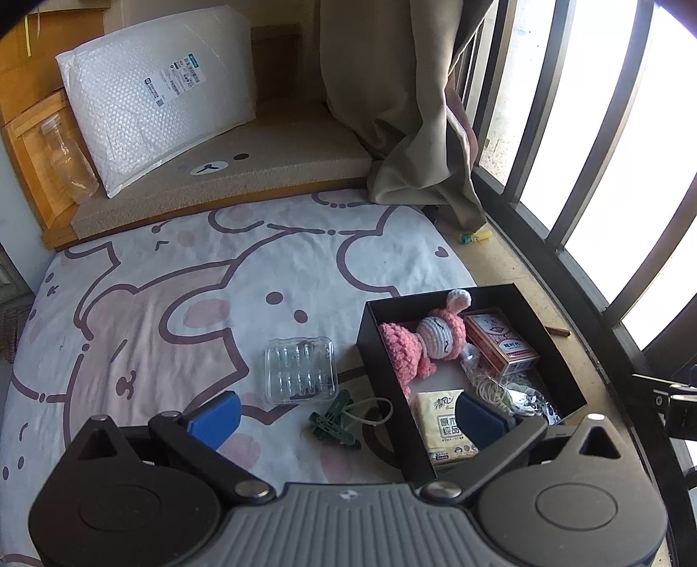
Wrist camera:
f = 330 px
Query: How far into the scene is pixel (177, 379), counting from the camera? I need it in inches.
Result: 12.4
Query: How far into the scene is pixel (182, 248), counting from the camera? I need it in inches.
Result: 17.4
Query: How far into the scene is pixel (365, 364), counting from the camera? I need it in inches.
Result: 13.3
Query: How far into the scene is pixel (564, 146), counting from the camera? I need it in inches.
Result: 14.0
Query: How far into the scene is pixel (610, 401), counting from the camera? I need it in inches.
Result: 15.0
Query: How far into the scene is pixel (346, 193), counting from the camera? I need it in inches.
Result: 21.7
